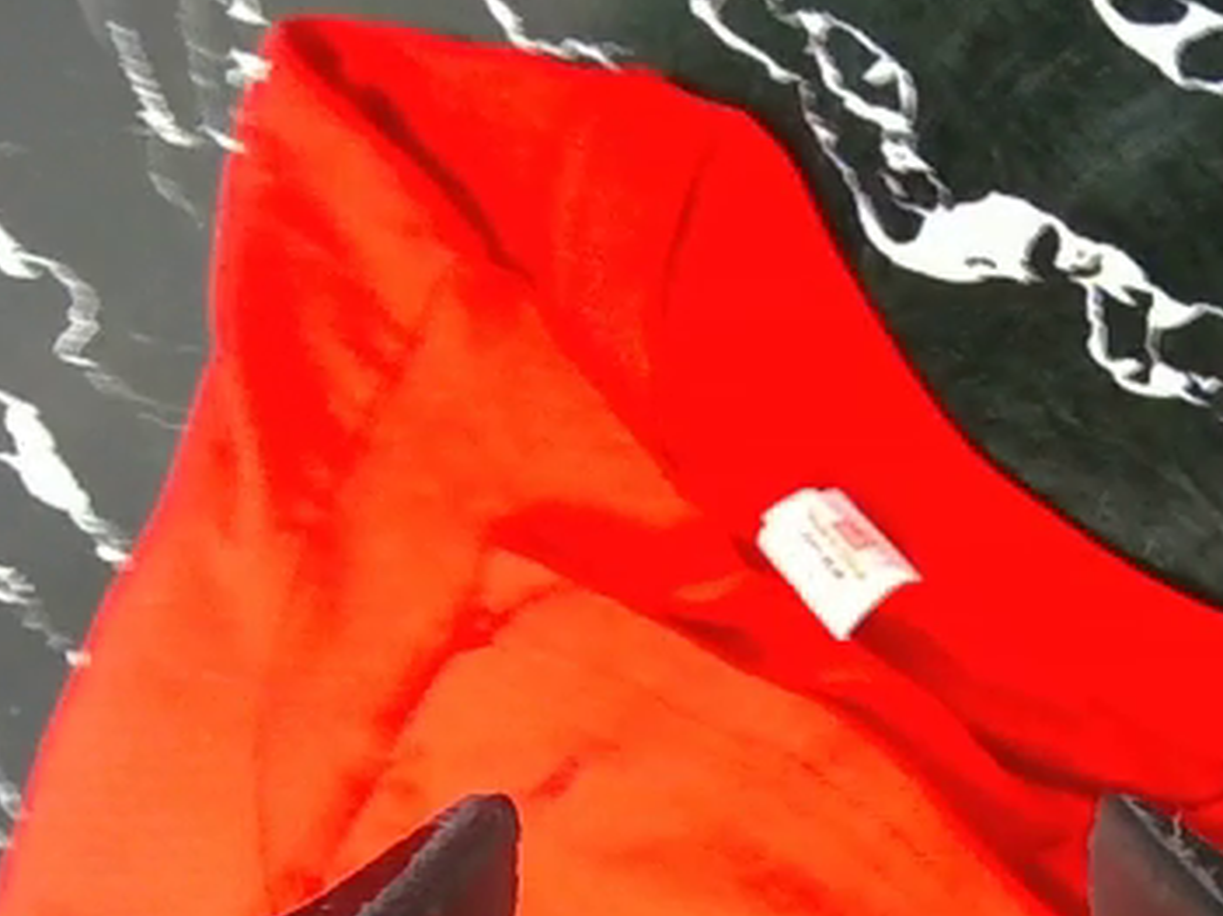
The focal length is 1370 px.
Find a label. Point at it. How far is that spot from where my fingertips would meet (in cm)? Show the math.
Where the fingertips would meet: at (799, 834), depth: about 14.9 cm
Label: at (827, 552), depth: about 26.3 cm
Ahead = object depth - fingertip depth = 26.3 - 14.9 = 11.4 cm
Right of the fingertips: about 0.4 cm
Down from the fingertips: about -3.9 cm
Straight-line distance = sqrt(ahead^2 + right^2 + down^2) = sqrt(11.4^2 + 0.4^2 + (-3.9)^2) = 12.1 cm
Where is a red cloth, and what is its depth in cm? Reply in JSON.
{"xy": [541, 325], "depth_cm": 27.2}
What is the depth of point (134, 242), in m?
0.31
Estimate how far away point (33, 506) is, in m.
0.34
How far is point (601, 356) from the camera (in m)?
0.27
